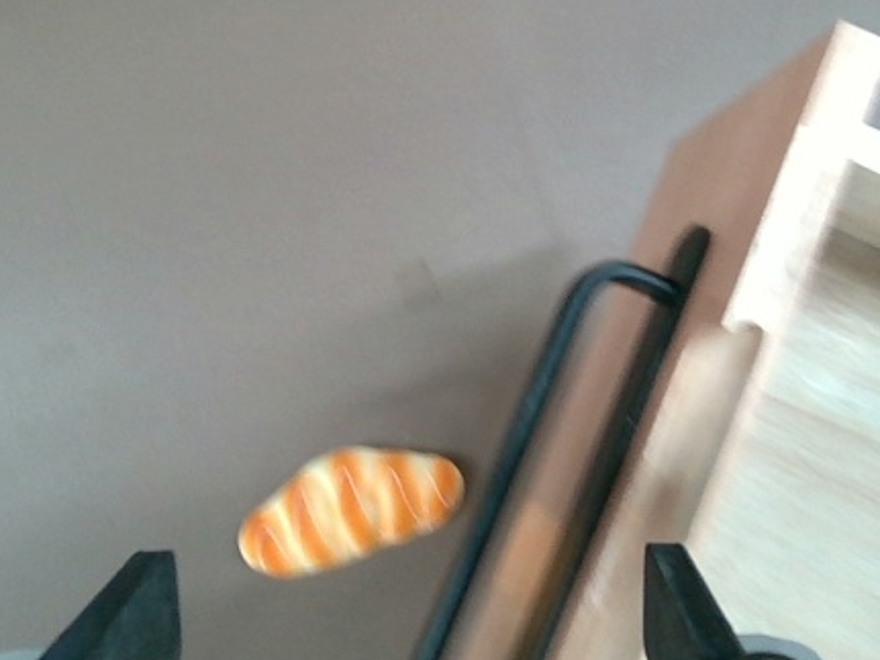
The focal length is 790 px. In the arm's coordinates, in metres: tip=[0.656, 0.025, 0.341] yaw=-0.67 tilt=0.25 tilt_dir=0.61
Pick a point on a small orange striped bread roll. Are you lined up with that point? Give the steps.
Small orange striped bread roll: pixel (350, 509)
Where the gripper would land: (405, 391)
Error right in the image ≈ -0.032 m
Error up in the image ≈ -0.065 m
Image right, in the arm's axes = (cos(yaw), sin(yaw)) = (cos(-0.67), sin(-0.67)) = (0.784, -0.621)
Image up, in the arm's axes = (-sin(yaw), cos(yaw)) = (0.621, 0.784)
Move = error right × image right + error up × image up = -0.032 × (0.784, -0.621) + (-0.065) × (0.621, 0.784) = (-0.065, -0.031) m
New position = tip + move = (0.656, 0.025) + (-0.065, -0.031) = (0.591, -0.006) m
Distance to move = √((-0.065)² + (-0.031)²) = 0.072 m
Lined up (within 0.02 m)? 0.072 ≥ 0.02, so no
